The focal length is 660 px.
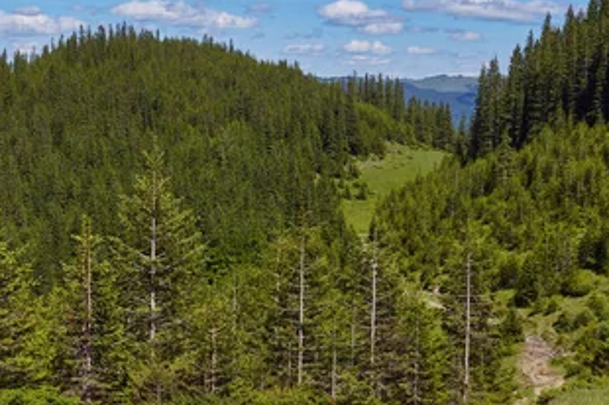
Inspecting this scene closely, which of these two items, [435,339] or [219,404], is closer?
[219,404]

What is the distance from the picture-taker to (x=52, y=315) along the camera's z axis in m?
55.4

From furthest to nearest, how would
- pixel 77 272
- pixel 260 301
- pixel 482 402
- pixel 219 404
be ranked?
1. pixel 260 301
2. pixel 482 402
3. pixel 77 272
4. pixel 219 404

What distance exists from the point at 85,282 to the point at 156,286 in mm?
4922

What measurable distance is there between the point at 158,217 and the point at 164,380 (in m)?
11.1

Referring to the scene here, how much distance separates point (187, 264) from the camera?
44935 millimetres

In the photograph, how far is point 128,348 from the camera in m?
43.3

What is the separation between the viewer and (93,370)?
4351 centimetres

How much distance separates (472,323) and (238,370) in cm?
2052

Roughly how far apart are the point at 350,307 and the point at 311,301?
1220 centimetres

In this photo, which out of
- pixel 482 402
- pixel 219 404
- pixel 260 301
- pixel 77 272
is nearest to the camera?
pixel 219 404

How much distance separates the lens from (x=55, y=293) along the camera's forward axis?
6139 centimetres

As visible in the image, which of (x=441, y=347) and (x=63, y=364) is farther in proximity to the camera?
(x=441, y=347)

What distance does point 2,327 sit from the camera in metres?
39.1

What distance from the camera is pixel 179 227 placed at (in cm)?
4439

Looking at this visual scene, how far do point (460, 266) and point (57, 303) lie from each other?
34.3 meters

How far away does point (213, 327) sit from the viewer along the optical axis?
48.3 meters

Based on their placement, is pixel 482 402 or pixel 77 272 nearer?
pixel 77 272

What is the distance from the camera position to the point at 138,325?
44.9 meters

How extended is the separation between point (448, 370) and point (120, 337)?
31152 millimetres

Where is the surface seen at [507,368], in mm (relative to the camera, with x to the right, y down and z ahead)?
(18967, 15544, 62341)

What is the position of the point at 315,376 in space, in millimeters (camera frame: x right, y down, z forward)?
(788, 13518, 51579)

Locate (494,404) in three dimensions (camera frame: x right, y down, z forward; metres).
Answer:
(15.31, 16.33, 54.06)
